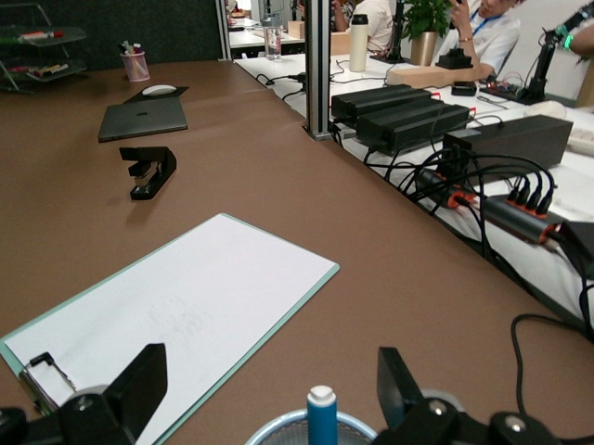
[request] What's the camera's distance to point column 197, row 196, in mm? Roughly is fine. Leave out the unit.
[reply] 615
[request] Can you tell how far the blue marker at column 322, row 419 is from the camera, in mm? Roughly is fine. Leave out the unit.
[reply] 192
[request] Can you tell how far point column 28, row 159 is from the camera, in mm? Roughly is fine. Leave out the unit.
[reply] 779
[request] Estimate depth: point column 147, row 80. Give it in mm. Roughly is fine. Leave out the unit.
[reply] 1451
